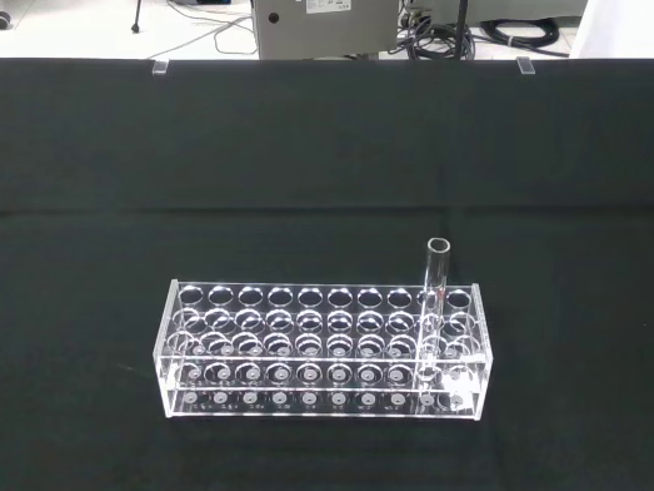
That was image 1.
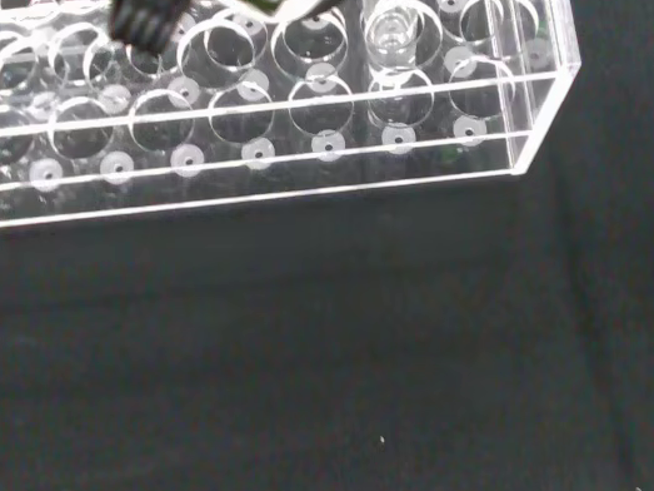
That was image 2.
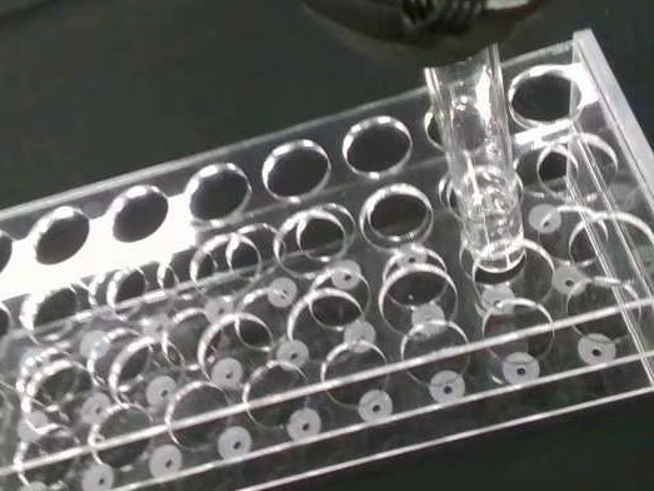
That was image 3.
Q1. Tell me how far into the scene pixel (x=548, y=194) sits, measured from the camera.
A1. around 235 mm

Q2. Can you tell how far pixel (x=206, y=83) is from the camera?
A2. around 339 mm

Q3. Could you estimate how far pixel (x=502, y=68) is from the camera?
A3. around 214 mm

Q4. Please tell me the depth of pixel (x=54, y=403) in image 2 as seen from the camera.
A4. around 244 mm

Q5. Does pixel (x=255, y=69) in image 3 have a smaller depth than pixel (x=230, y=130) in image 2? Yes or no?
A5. no

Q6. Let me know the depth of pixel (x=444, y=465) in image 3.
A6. around 235 mm

